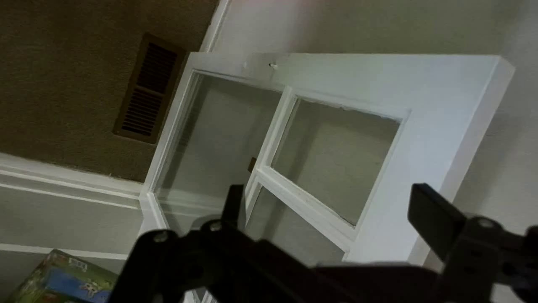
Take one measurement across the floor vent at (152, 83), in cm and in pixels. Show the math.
Physical size ~ 34.1 cm
Edges: (134, 139), (166, 41)
Size in pixels = sqrt((166 - 134)**2 + (139 - 41)**2) = 103 px
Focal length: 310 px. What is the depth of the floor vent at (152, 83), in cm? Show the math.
Distance = focal length * physical size / size in pixels = 310 * 34.1 / 103 = 102.6 cm
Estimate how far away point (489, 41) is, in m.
0.320
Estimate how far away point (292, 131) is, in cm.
44.5
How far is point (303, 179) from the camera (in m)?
0.409
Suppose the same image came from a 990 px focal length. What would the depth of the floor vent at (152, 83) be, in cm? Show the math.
Distance = focal length * physical size / size in pixels = 990 * 34.1 / 103 = 327.8 cm
